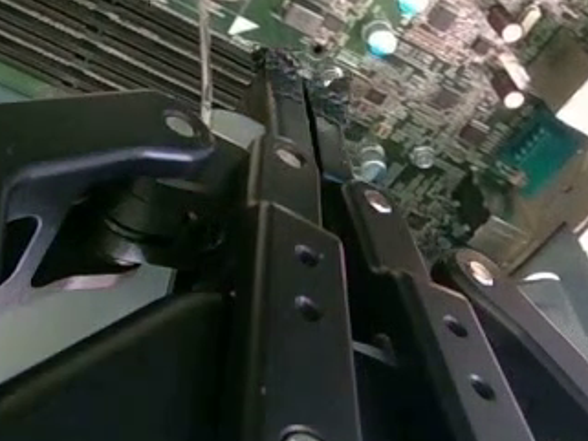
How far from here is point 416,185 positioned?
247 millimetres

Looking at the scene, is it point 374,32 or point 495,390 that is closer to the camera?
point 495,390

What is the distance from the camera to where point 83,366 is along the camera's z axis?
0.071 m

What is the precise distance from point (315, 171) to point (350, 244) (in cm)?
1.5

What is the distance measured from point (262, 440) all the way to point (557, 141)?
18.8cm

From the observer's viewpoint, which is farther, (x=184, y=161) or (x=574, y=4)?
(x=574, y=4)

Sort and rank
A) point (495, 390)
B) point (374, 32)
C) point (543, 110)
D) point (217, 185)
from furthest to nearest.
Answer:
point (543, 110)
point (374, 32)
point (217, 185)
point (495, 390)

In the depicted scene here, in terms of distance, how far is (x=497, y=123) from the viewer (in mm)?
234

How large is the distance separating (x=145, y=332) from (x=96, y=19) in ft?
0.487

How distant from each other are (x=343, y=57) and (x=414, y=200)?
60 mm

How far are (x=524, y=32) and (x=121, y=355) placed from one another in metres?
0.173

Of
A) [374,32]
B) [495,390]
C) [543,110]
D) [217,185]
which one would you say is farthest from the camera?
[543,110]

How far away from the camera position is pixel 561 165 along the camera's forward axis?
0.229 m

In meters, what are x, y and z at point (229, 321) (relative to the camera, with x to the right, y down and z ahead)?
(-0.008, 0.012, 0.085)

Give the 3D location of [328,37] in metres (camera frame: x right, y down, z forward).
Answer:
(0.010, -0.054, 0.211)

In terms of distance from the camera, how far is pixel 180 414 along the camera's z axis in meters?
0.072

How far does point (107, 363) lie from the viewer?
0.072m

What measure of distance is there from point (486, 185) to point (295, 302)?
0.556ft

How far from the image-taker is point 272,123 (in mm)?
132

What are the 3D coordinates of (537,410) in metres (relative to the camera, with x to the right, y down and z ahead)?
(0.033, 0.026, 0.104)

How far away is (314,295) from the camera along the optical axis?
8.7 centimetres

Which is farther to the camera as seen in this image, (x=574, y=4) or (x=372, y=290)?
(x=574, y=4)

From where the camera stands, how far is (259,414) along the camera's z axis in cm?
6.6
